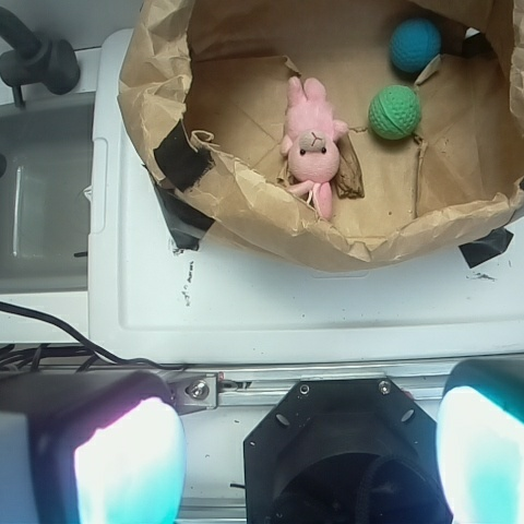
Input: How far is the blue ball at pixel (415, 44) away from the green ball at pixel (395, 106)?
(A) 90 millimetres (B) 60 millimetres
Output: (B) 60 millimetres
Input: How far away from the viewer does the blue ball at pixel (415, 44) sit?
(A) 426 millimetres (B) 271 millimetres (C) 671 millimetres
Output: (B) 271 millimetres
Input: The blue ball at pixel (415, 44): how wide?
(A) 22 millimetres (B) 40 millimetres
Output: (B) 40 millimetres
